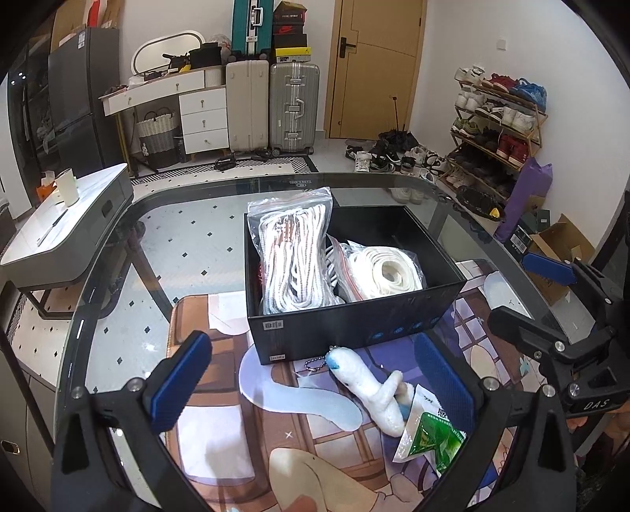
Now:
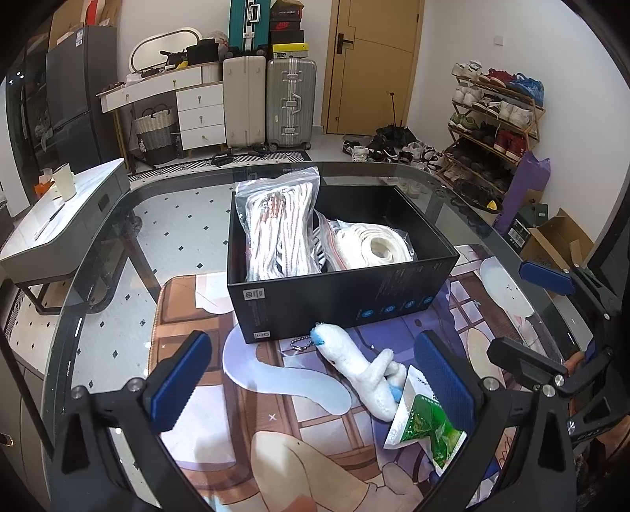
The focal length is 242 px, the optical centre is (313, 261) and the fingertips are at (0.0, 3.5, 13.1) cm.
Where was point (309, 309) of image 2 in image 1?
[323, 334]
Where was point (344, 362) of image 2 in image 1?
[357, 384]
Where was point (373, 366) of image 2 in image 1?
[384, 389]
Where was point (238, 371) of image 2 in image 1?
[254, 392]
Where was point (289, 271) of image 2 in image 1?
[305, 297]
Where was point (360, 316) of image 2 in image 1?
[371, 338]
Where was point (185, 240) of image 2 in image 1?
[189, 245]
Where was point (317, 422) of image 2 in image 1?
[331, 438]
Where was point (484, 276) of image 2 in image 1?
[488, 292]
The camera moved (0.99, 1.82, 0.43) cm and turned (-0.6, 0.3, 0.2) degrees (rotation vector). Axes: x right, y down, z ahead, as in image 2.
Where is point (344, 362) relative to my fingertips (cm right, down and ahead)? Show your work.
Match in image 1: (357, 384)
Lens distortion: too large to triangulate
Depth ~ 15.0 cm
Right of the camera ~ 2.0 cm
Down from the camera ~ 6.6 cm
Offset = (right, down, depth) - fingertips = (2.0, 6.6, 15.0) - (0.0, 3.5, 13.1) = (2.0, 3.1, 1.9) cm
Between the fingers? no
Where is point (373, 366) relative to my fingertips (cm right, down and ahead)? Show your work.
Match in image 1: (384, 389)
Lens distortion: too large to triangulate
Depth ~ 14.3 cm
Right of the camera ~ 3.9 cm
Down from the camera ~ 6.8 cm
Offset = (right, down, depth) - fingertips = (3.9, 6.8, 14.3) - (0.0, 3.5, 13.1) = (3.9, 3.3, 1.2) cm
Between the fingers? no
